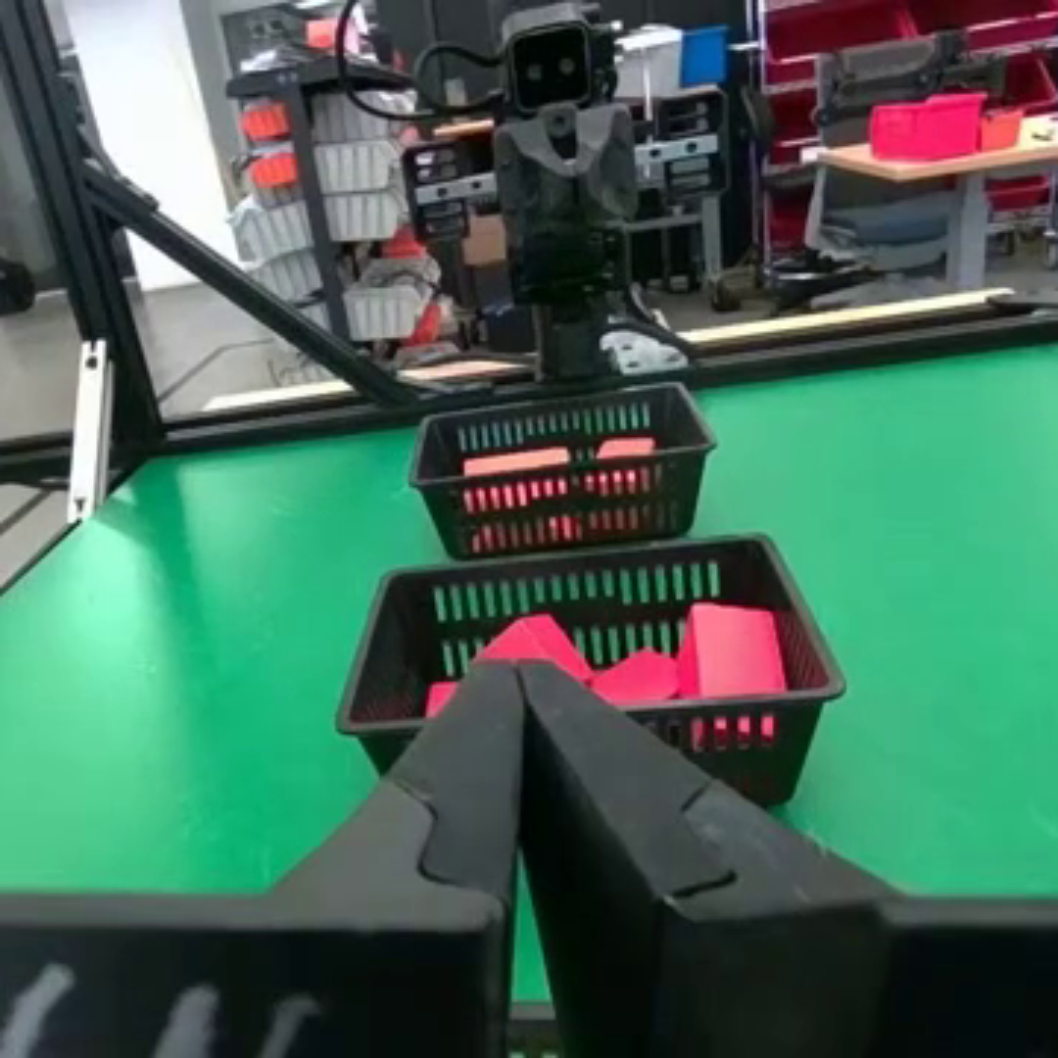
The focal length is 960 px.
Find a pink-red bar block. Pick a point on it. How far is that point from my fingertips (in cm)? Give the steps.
Where the fingertips would meet: at (507, 694), depth: about 10.9 cm
Pink-red bar block: at (730, 665), depth: about 30.5 cm
Forward = object depth - fingertip depth = 30.5 - 10.9 = 19.6 cm
Right of the fingertips: about 9.1 cm
Down from the fingertips: about 2.4 cm
Total distance = sqrt(forward^2 + right^2 + down^2) = sqrt(19.6^2 + 9.1^2 + 2.4^2) = 21.7 cm
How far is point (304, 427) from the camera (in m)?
0.730
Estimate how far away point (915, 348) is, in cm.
66.0
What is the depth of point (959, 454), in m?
0.513
